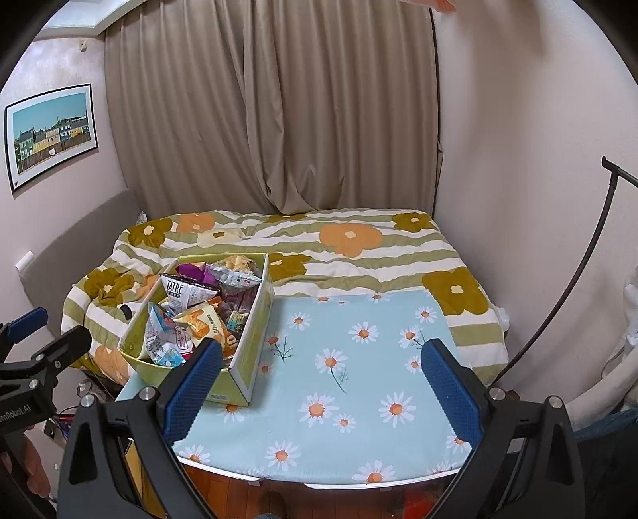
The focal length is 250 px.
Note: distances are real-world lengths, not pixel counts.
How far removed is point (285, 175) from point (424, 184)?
0.871 meters

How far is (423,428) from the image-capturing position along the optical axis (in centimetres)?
30.1

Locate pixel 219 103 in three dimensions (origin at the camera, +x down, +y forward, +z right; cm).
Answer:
(-96.7, 107.6, -57.3)

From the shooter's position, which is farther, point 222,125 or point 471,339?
point 222,125

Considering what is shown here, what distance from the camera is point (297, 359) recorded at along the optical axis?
0.436 metres

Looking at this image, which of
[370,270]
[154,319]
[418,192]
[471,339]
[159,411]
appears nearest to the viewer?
[159,411]

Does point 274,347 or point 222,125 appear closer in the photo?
point 274,347

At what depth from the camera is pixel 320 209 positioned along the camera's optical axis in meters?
1.455

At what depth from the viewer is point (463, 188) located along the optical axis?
1.055 metres

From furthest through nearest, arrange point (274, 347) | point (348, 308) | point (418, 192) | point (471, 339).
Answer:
point (418, 192) > point (471, 339) > point (348, 308) > point (274, 347)

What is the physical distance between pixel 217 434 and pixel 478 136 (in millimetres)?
1318

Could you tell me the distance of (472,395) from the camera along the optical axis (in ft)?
0.226

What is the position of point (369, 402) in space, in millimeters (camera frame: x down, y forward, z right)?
(214, 358, 83)

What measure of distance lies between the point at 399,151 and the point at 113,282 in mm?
1738

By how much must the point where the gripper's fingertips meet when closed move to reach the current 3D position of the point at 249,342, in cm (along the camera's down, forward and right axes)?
(7.8, 24.8, -11.6)

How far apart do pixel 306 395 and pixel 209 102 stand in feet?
4.974

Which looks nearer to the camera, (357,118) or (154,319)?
(154,319)

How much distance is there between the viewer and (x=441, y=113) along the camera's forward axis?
41.97 inches

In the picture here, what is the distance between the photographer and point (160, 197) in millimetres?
1419

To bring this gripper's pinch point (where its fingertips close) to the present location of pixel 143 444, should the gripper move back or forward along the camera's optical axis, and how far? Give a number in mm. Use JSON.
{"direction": "back", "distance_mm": 86}

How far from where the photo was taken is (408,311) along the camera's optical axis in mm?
515

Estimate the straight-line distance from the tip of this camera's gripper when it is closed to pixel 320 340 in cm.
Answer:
35.8

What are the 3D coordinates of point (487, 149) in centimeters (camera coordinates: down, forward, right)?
(-52.1, 76.1, 71.2)

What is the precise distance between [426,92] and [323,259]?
1.098 m

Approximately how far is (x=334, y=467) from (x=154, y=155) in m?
1.851

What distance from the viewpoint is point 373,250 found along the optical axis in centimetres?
103.1

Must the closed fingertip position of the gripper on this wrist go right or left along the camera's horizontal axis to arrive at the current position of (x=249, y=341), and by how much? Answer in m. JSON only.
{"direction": "left", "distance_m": 0.116}
